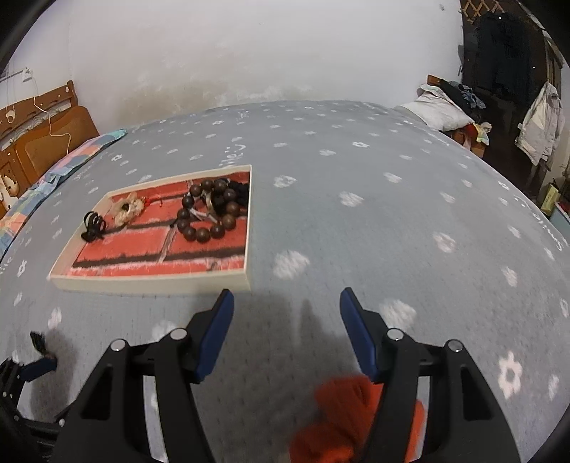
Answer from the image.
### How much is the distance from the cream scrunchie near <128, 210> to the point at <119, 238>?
That's roughly 0.051 m.

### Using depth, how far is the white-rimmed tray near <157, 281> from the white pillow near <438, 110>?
Estimated: 1.582 m.

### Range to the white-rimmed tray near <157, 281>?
The depth is 0.189 m.

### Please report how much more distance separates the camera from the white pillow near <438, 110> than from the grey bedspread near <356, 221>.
By about 0.684 m.

